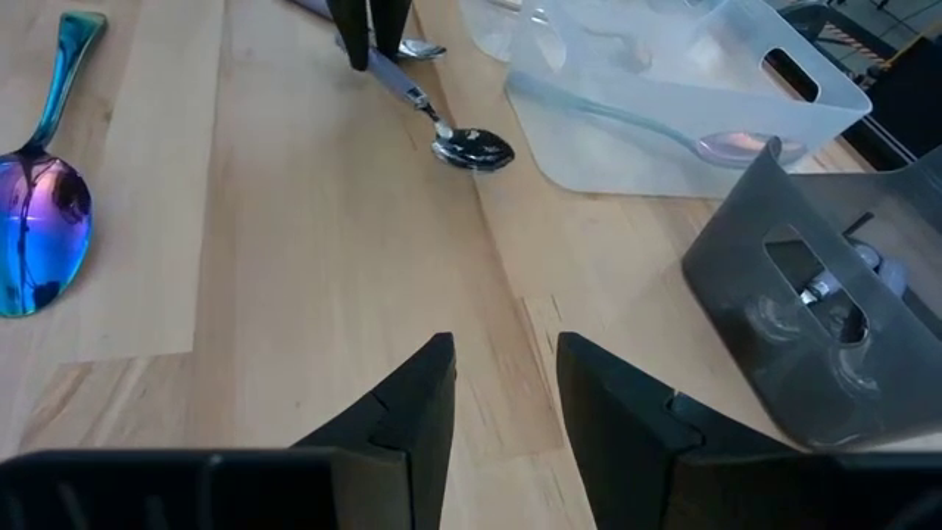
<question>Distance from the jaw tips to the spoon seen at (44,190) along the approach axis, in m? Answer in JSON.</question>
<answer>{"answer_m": 0.092}</answer>
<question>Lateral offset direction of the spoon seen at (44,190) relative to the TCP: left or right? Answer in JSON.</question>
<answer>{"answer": "left"}</answer>
